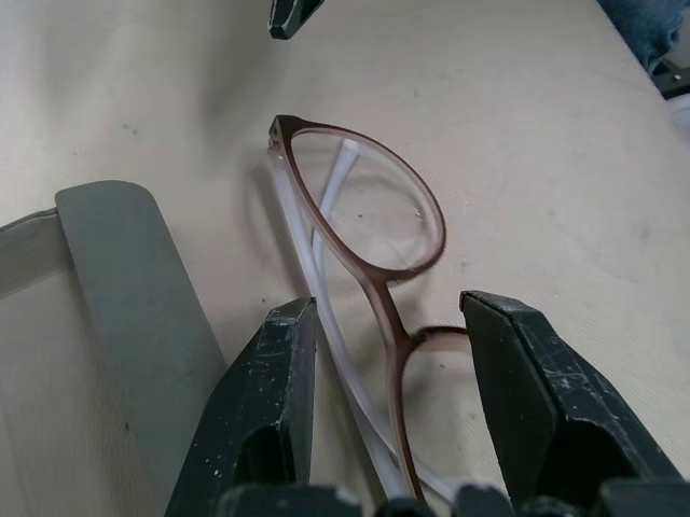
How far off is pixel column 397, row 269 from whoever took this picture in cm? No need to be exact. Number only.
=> 13
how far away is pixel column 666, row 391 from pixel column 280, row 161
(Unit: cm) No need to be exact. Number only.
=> 13
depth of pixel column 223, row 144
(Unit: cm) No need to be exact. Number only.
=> 14
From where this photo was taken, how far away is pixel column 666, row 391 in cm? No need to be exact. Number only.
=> 12
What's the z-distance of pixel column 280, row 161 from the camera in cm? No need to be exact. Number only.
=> 14
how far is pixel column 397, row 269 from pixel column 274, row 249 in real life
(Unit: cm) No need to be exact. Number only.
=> 4
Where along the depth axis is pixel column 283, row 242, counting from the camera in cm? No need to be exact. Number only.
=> 13
